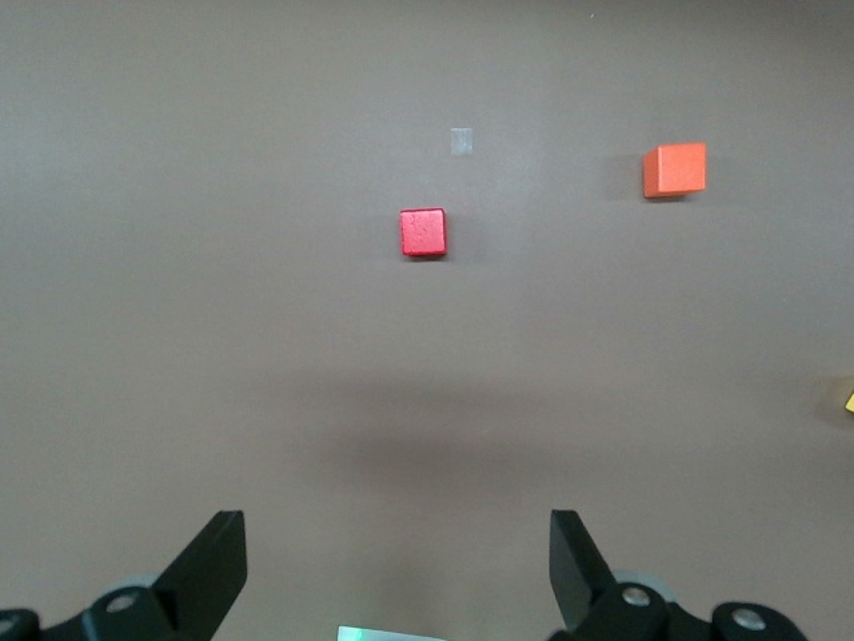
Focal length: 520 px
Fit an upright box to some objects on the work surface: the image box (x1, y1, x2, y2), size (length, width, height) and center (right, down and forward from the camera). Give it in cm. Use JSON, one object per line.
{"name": "orange cube", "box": [643, 142, 706, 198], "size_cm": [5.3, 5.3, 4.8], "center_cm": [27.0, -16.3, 56.7]}

